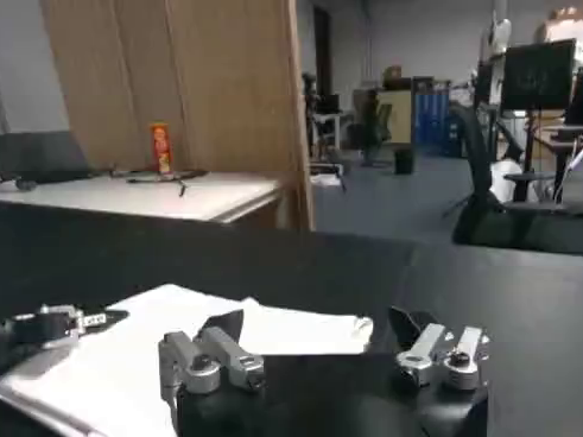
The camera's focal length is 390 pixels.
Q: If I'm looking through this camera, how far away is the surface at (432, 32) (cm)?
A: 672.2 cm
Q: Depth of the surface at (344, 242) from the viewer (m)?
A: 0.734 m
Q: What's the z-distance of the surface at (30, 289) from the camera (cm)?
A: 62.3 cm
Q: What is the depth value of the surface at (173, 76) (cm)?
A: 169.0 cm
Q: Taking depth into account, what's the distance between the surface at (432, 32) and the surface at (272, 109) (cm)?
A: 634.3 cm
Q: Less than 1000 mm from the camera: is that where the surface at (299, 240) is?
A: Yes
